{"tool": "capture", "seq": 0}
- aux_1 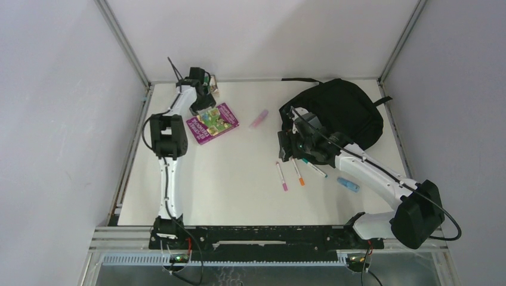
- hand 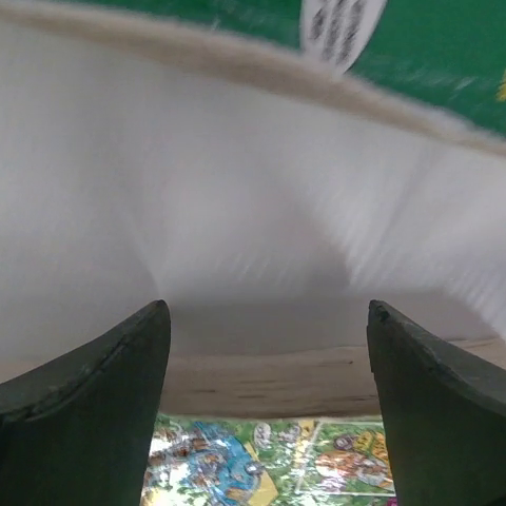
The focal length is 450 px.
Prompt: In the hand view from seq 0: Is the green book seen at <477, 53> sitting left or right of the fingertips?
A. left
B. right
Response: B. right

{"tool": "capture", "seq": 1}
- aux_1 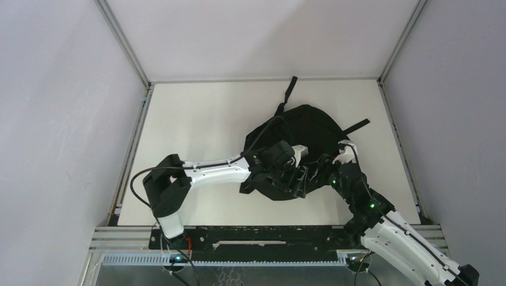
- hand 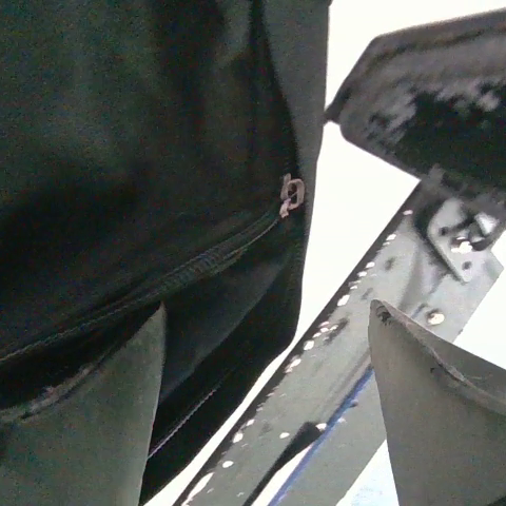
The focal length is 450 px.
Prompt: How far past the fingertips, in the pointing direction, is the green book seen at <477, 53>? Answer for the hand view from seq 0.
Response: 1.8 centimeters.

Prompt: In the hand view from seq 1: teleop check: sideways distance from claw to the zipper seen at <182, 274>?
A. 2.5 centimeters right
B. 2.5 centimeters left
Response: B. 2.5 centimeters left

